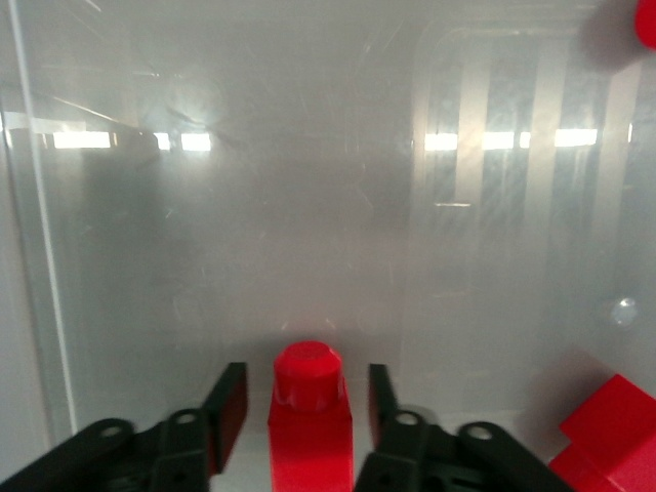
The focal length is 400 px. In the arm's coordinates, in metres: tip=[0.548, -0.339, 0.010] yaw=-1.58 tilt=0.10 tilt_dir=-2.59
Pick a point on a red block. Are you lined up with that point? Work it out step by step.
Red block: pixel (311, 422)
Spot straight below the gripper: (306, 400)
Error right in the image ≈ 0.002 m
Error up in the image ≈ 0.004 m
Image right, in the arm's axes = (cos(yaw), sin(yaw)) = (cos(-1.58), sin(-1.58)) = (-0.009, -1.000)
Image up, in the arm's axes = (-sin(yaw), cos(yaw)) = (1.000, -0.009)
Move = error right × image right + error up × image up = 0.002 × (-0.009, -1.000) + 0.004 × (1.000, -0.009) = (0.004, -0.002) m
New position = tip + move = (0.548, -0.339) + (0.004, -0.002) = (0.552, -0.341) m
Distance to move = √(0.004² + (-0.002)²) = 0.004 m
Lined up (within 0.02 m)? 0.004 < 0.02, so yes
